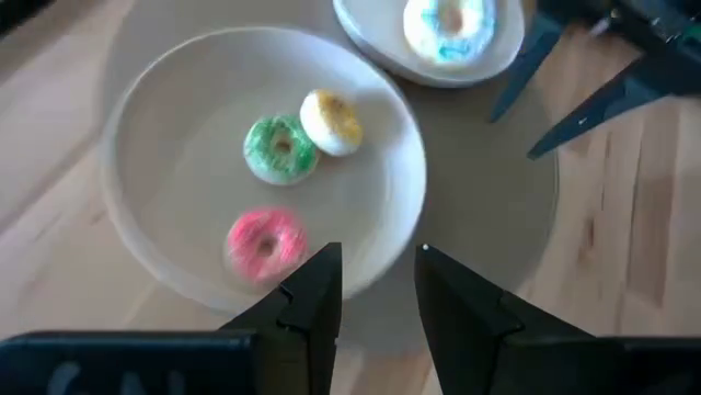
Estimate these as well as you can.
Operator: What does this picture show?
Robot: Black gripper fingers reach over a pale round dish holding pink, green and yellow toy-like donuts, with a blue-and-white donut in another dish and a second dark gripper nearby, all above a wooden surface.
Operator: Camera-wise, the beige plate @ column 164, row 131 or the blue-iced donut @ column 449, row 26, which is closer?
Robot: The beige plate
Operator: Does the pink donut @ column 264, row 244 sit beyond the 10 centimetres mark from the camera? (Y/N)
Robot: Y
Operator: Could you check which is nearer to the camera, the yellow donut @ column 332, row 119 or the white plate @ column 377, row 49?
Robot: The yellow donut
